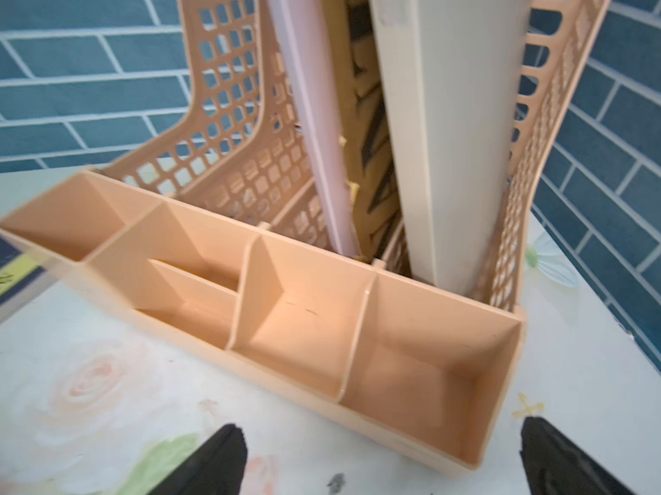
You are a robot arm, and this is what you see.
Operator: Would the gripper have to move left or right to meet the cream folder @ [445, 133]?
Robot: The answer is right.
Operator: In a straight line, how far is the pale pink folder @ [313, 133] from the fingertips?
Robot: approx 12 centimeters
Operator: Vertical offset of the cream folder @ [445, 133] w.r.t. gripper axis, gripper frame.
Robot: 8 centimeters up in the wrist view.
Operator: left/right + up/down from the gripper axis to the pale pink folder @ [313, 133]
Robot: Shift 3 centimeters left and 8 centimeters up.
